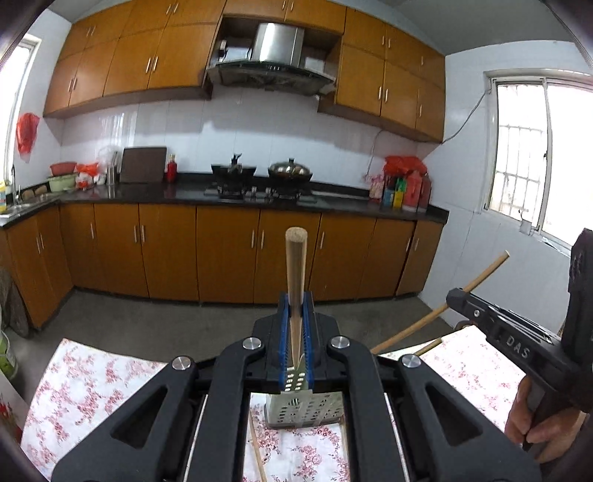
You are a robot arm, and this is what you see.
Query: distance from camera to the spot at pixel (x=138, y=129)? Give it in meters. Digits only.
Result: 1.395
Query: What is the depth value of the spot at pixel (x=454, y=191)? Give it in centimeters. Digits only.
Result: 158.0
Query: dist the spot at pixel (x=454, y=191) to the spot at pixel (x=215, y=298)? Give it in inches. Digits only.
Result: 81.8
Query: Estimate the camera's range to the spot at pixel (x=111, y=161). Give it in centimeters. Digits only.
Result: 135.2
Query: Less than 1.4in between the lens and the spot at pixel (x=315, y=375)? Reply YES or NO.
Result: NO.
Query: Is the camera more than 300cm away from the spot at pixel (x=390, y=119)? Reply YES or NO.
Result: NO.
